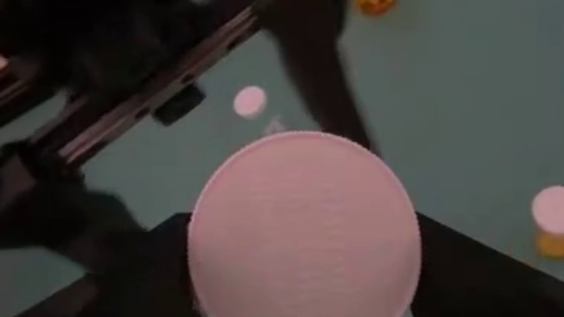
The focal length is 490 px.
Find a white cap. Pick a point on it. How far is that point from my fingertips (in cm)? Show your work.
Where the fingertips would meet: at (298, 237), depth: about 11.0 cm
White cap: at (560, 205), depth: about 25.4 cm
Forward = object depth - fingertip depth = 25.4 - 11.0 = 14.4 cm
Right of the fingertips: about 15.2 cm
Down from the fingertips: about 0.9 cm
Total distance = sqrt(forward^2 + right^2 + down^2) = sqrt(14.4^2 + 15.2^2 + 0.9^2) = 21.0 cm
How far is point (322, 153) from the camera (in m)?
0.09
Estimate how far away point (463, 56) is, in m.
0.38
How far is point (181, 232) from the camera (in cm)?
9.5
